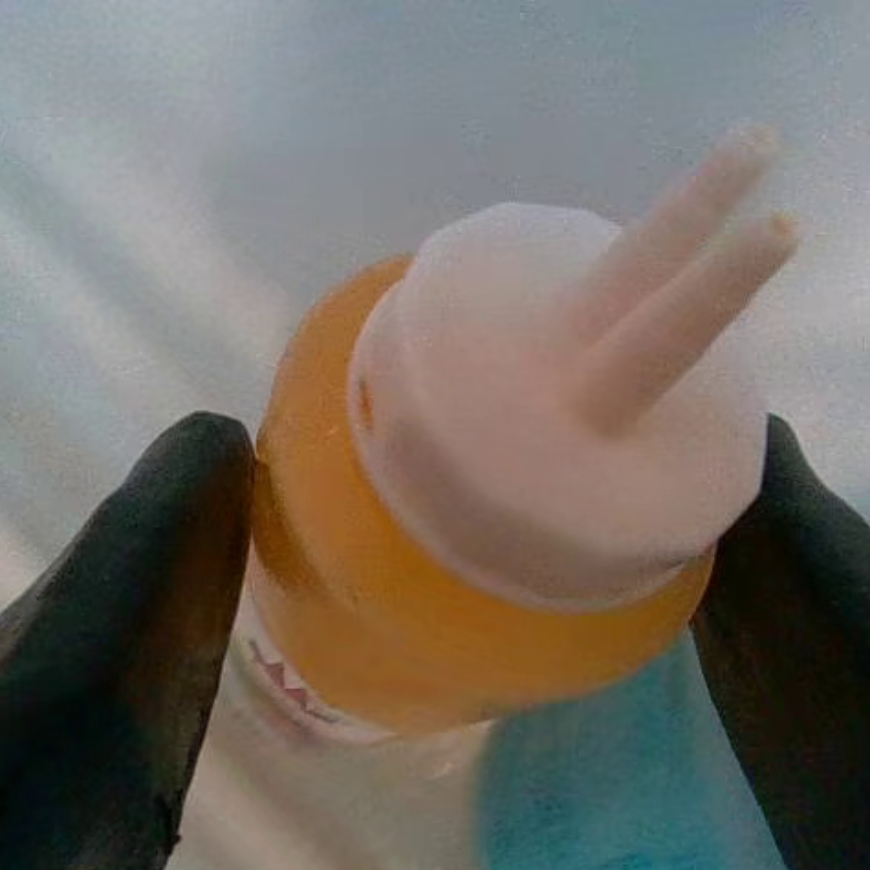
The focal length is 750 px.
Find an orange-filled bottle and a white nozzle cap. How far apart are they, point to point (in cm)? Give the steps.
Orange-filled bottle: pixel (510, 444), depth ≈ 6.0 cm
White nozzle cap: pixel (559, 422), depth ≈ 6.2 cm
Difference in the image plane ≈ 0.5 cm
Depth difference = 6.2 − 6.0 = 0.2 cm
Straight-line distance = √(difference in the image plane² + depth difference²) = √(0.5² + 0.2²) = 0.5 cm
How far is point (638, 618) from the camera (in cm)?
7.2
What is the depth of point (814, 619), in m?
0.066
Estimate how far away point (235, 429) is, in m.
0.089
